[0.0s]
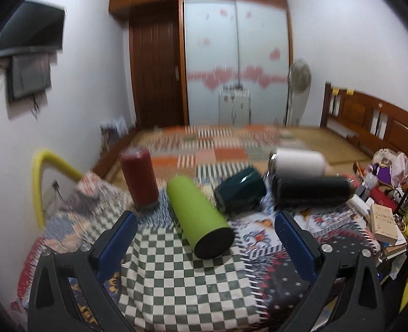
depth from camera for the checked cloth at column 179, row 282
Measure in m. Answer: 0.18
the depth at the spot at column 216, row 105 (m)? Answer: 2.08
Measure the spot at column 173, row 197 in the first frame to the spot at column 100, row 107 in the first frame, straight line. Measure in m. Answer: 1.89
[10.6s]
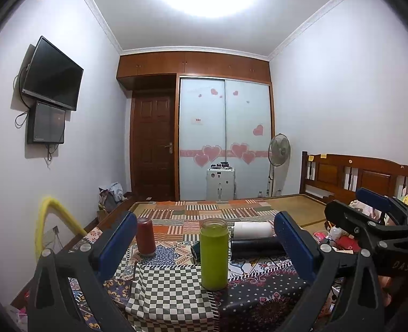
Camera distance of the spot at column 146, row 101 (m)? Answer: 2.77
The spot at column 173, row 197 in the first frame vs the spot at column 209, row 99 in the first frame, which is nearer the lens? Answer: spot at column 173, row 197 in the first frame
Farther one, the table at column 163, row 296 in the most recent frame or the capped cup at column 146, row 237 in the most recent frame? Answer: capped cup
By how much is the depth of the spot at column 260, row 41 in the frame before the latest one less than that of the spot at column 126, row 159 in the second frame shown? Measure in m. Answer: 1.17
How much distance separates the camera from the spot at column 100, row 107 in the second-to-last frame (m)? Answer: 1.58
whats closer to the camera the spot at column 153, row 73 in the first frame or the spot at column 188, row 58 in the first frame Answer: spot at column 188, row 58 in the first frame
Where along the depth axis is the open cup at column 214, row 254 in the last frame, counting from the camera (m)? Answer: 0.30
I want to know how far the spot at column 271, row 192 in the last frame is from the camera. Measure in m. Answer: 2.43
